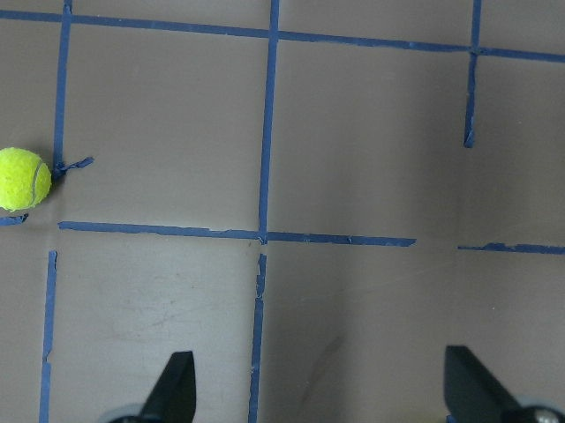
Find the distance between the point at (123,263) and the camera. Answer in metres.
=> About 0.477m.
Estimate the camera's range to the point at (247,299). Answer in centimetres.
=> About 48.5cm.
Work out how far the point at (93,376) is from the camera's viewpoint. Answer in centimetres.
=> About 47.6cm.
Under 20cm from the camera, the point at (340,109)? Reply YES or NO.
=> NO.
